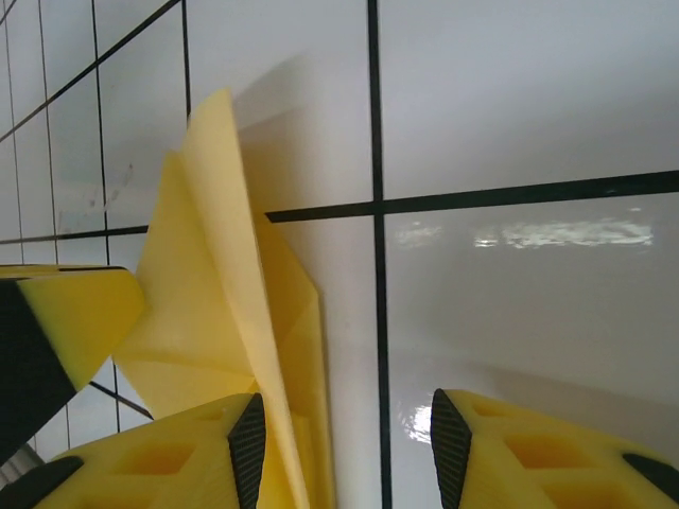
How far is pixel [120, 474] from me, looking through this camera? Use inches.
Approximately 2.4 inches.

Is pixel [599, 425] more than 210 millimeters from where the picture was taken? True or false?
False.

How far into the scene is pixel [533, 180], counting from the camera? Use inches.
Approximately 3.6 inches.

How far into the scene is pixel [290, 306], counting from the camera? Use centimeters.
Approximately 14.2 centimeters.

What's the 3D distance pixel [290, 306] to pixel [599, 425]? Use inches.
Approximately 3.6 inches.

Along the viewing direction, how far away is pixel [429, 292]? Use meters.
Approximately 0.110 meters.

